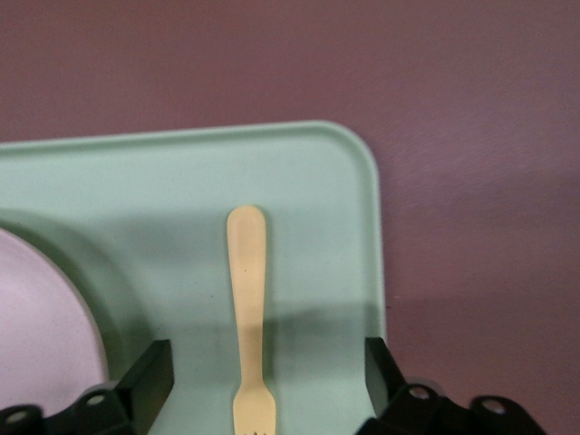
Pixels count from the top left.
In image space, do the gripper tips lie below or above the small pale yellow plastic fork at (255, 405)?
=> above
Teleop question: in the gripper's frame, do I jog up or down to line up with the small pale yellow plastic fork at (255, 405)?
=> down
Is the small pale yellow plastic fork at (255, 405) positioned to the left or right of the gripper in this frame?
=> left
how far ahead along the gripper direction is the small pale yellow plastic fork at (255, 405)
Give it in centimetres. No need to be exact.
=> 3
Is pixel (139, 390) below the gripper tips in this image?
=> yes
